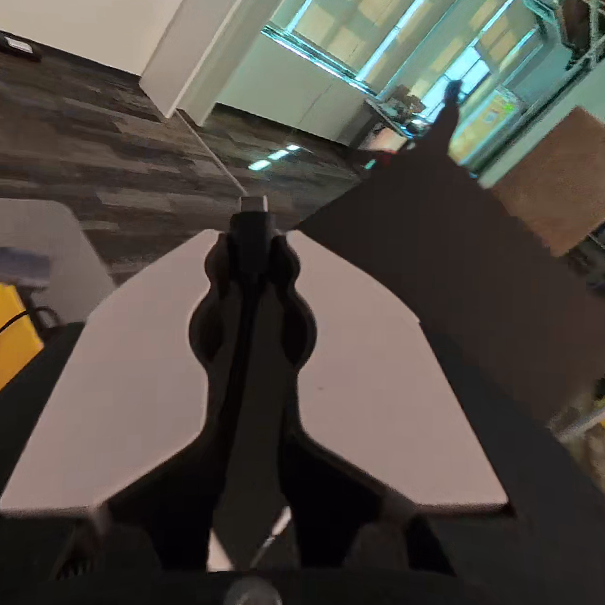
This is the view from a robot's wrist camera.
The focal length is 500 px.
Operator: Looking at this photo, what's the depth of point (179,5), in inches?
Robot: approx. 125.4 in
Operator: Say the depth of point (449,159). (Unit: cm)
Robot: approx. 54.9 cm
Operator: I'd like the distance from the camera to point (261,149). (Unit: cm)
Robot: approx. 426.2 cm
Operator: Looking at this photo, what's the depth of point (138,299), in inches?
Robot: approx. 3.9 in
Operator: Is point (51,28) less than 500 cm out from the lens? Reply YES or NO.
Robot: YES
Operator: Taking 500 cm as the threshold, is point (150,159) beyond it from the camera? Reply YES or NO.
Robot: NO
